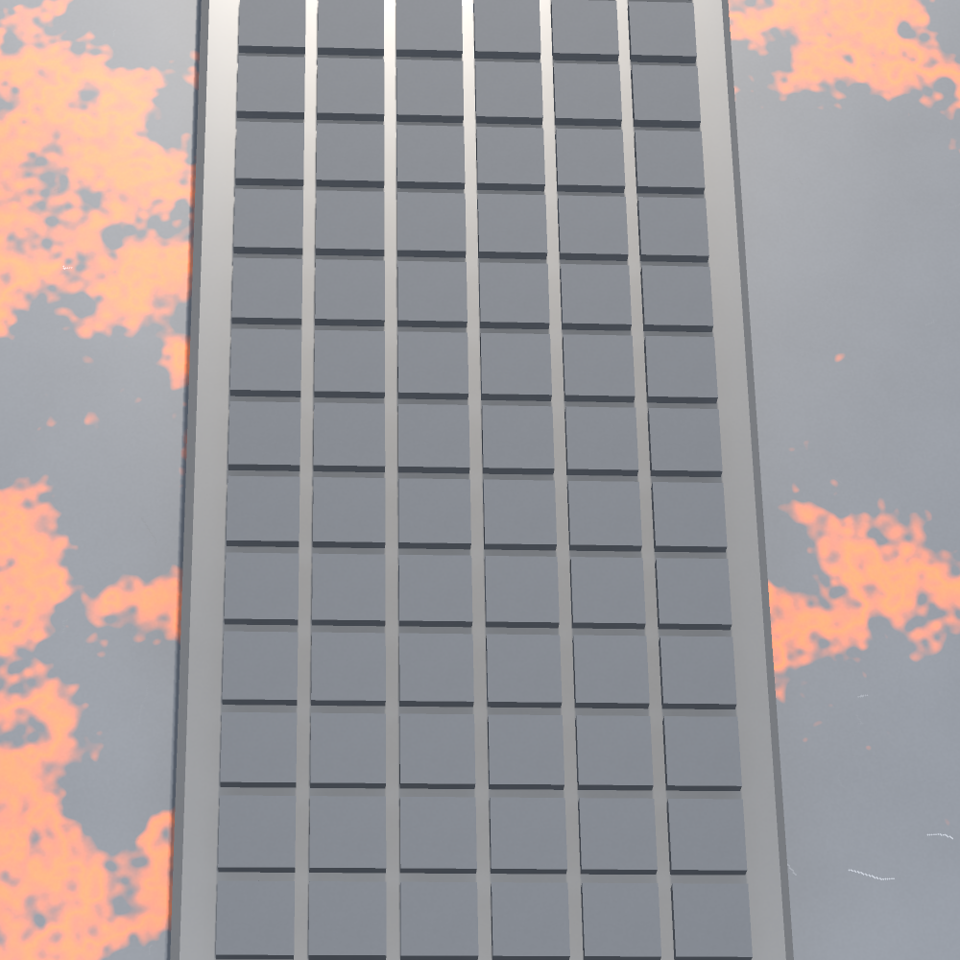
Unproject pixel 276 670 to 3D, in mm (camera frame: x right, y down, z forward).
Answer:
(-44, 41, 642)

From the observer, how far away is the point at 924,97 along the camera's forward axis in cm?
74.4

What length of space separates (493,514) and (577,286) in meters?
0.06

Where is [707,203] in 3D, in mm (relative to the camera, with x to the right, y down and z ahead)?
(54, -66, 709)

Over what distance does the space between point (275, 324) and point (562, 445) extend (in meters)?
0.07

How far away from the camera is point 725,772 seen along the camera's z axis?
638mm

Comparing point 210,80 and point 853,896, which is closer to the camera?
point 853,896

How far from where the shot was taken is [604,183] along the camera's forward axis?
706mm

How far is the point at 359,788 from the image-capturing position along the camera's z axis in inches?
24.96

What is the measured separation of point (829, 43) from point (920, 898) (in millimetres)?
226

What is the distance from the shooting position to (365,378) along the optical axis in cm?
67.7

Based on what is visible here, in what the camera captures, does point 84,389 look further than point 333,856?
Yes

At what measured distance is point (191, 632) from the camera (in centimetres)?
64.8

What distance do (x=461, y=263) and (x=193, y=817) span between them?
148mm

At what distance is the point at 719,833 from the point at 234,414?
0.473ft

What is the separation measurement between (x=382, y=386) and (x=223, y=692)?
0.08 m

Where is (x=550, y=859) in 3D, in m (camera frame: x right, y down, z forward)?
(0.015, 0.080, 0.626)

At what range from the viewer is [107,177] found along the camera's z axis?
71.8cm

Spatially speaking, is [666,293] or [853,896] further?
[666,293]

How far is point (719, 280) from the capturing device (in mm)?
699

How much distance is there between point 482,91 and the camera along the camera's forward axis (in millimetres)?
716
